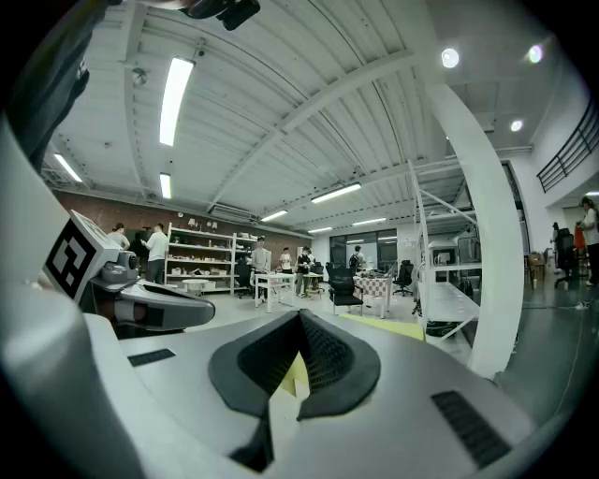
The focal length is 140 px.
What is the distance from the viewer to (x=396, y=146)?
1.804 m

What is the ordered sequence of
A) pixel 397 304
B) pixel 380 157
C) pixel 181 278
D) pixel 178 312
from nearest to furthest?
pixel 178 312 → pixel 380 157 → pixel 397 304 → pixel 181 278

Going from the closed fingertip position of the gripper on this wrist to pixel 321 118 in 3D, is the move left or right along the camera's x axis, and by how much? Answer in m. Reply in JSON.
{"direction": "right", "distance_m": 0.281}

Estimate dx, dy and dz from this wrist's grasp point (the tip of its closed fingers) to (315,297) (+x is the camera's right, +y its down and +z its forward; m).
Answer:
(0.481, 1.725, 4.125)

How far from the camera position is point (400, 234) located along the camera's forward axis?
4798 mm

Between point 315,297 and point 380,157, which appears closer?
point 380,157

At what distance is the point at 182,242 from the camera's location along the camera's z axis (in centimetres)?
335.5

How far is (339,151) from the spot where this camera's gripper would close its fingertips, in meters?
2.614

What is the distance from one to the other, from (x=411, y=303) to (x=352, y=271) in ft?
6.399

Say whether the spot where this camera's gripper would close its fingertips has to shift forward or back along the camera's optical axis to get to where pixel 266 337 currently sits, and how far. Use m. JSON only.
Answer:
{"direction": "back", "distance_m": 0.037}

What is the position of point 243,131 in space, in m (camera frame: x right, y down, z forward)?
(-0.838, -1.606, 1.699)

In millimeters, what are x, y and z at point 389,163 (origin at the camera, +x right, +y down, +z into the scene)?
(1691, -1465, 2233)

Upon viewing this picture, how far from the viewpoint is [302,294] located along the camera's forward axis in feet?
13.987

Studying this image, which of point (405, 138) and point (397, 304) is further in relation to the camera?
point (397, 304)

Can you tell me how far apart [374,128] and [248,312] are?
399.9cm

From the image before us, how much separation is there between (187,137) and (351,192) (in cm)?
367.7

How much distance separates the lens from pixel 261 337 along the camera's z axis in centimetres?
6.6

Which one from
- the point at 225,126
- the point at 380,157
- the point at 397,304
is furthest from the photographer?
the point at 397,304

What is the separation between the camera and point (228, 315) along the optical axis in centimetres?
244.8

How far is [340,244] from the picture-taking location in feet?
18.294

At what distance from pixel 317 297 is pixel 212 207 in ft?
14.500

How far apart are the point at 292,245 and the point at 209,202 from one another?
3.889 meters

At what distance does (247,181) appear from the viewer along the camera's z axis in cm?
308.2

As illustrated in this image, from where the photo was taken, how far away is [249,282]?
4051 millimetres

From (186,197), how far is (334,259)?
18.311 feet

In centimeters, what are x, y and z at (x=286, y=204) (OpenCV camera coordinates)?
(-43.1, -111.7, 430.7)

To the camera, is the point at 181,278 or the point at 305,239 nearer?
the point at 181,278
